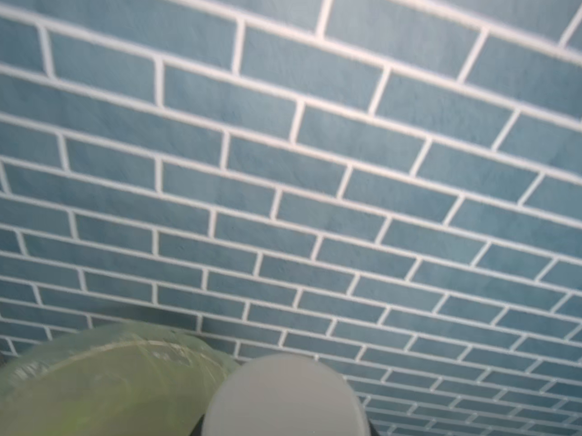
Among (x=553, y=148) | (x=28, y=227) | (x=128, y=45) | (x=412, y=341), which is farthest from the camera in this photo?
(x=412, y=341)

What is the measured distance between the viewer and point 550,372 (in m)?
0.49

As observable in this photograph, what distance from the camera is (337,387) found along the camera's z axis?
76 mm

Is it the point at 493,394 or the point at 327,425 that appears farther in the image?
the point at 493,394

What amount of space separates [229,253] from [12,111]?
238 mm

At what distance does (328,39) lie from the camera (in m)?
0.26

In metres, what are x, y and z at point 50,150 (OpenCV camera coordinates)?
(-0.236, -0.060, 0.298)

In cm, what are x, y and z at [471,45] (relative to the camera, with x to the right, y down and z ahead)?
(14.3, -12.7, 26.3)

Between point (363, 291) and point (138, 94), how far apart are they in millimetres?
324

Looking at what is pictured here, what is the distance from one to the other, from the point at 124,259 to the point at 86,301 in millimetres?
100

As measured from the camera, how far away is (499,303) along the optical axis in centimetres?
41.1

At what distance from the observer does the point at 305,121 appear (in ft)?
0.95

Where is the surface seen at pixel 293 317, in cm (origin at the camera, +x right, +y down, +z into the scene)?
(0.3, 13.4, 41.9)

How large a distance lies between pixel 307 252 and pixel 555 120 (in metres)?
0.26

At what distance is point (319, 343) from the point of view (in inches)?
17.63

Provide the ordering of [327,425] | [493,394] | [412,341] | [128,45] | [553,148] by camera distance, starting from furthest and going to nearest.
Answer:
[493,394] > [412,341] > [553,148] > [128,45] > [327,425]

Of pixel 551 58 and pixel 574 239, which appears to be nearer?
pixel 551 58

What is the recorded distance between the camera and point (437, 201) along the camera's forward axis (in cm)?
33.2

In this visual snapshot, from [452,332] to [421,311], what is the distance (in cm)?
7.1

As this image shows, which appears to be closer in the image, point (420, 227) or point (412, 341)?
point (420, 227)

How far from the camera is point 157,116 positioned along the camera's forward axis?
28.5cm

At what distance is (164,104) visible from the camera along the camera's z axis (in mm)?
280

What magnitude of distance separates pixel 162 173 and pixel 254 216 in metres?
0.10
